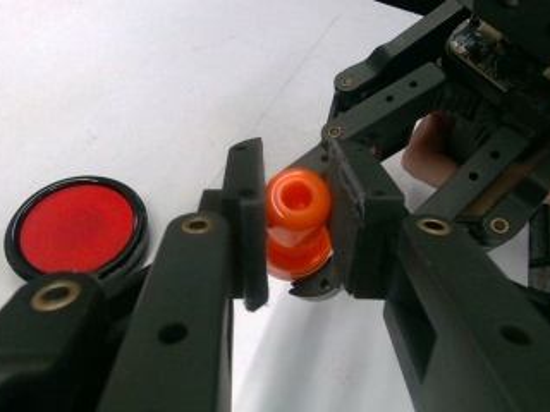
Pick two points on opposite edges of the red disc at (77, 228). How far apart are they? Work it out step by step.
Real size: about 5.5 cm
Opposite edges: (21, 228), (133, 228)
Size in pixels = 133 - 21 = 112 px
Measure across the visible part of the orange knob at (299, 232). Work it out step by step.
Real size: about 3.2 cm
Opposite edges: (299, 169), (299, 278)
Size in pixels = 278 - 169 = 109 px
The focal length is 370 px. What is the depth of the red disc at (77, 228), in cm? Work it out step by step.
Distance = focal length * real size / size in pixels = 370 * 5.5 / 112 = 18.2 cm
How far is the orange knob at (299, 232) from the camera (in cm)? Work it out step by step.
Distance = focal length * real size / size in pixels = 370 * 3.2 / 109 = 10.9 cm
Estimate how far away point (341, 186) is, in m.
0.096
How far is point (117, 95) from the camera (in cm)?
27.3
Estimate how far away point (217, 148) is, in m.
0.255
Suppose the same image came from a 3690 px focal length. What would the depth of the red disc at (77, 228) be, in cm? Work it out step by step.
Distance = focal length * real size / size in pixels = 3690 * 5.5 / 112 = 181.2 cm
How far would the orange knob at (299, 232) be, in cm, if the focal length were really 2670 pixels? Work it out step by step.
Distance = focal length * real size / size in pixels = 2670 * 3.2 / 109 = 78.4 cm
